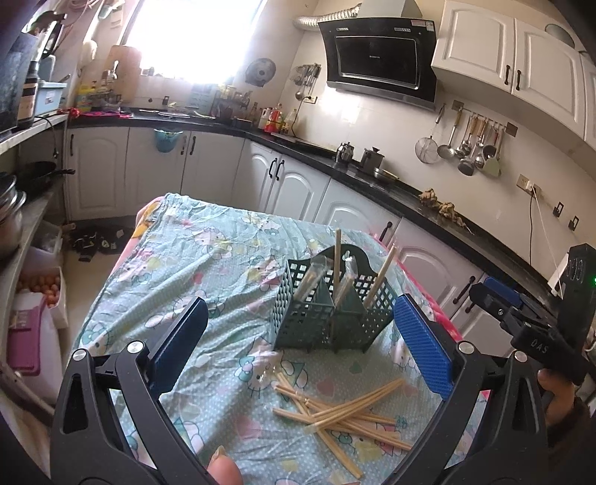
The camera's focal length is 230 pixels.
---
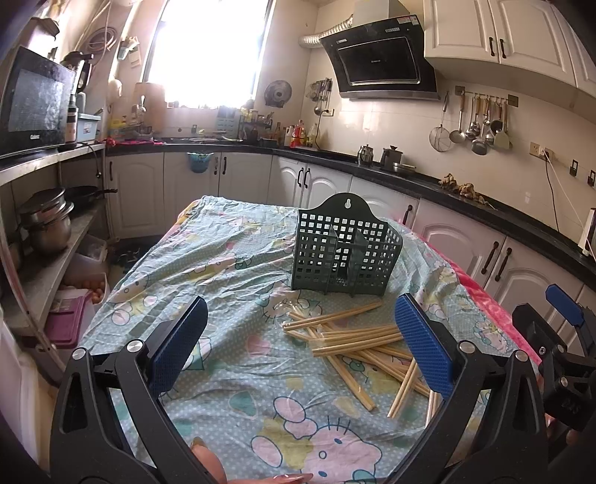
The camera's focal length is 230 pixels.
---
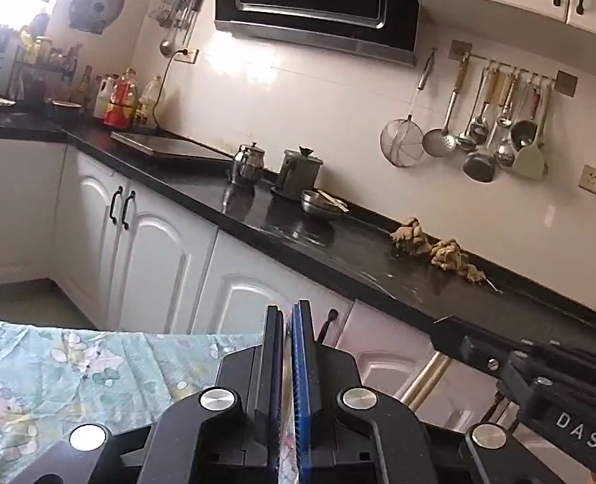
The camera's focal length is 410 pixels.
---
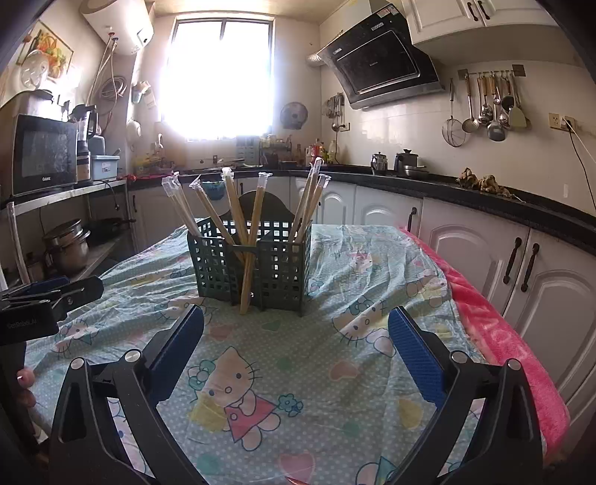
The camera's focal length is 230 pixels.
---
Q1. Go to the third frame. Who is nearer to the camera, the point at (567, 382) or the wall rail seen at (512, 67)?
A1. The point at (567, 382).

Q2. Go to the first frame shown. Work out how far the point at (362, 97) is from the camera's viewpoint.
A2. Around 55.7 inches.

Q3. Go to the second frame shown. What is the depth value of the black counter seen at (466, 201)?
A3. Roughly 26.0 inches.

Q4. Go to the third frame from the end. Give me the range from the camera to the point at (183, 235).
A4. It's 19.3 inches away.

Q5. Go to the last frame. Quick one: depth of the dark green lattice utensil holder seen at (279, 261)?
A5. The dark green lattice utensil holder seen at (279, 261) sits about 11.7 inches away.

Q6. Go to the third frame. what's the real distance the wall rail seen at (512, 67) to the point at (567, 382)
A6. It comes to 50.0 inches.

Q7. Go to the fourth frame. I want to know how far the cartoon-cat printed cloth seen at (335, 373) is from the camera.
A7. Roughly 8.3 inches.

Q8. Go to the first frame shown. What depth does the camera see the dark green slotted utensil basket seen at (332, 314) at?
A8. 11.5 inches, roughly.

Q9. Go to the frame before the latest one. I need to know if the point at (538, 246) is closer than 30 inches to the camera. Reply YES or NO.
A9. NO

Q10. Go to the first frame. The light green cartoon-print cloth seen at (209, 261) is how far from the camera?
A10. The depth is 17.2 inches.

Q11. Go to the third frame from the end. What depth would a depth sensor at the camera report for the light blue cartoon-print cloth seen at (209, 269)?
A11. It's about 15.3 inches away.

